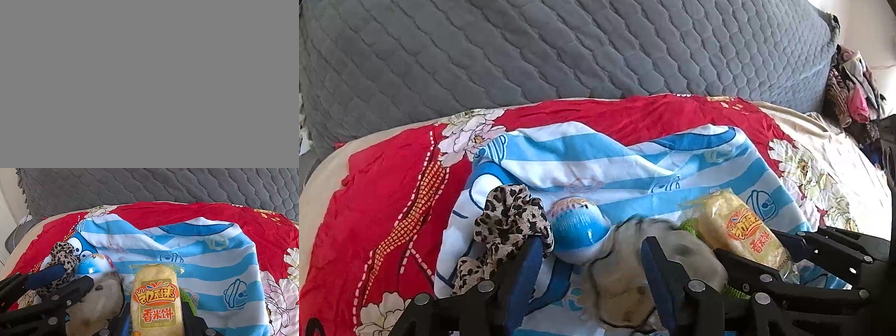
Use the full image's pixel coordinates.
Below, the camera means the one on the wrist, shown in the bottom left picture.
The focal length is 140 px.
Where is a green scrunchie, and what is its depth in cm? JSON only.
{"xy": [188, 297], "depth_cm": 15.6}
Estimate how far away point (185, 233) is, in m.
0.176
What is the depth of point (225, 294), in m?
0.154
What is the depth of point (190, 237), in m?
0.179
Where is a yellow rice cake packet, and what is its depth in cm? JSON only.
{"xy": [156, 306], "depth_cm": 10.0}
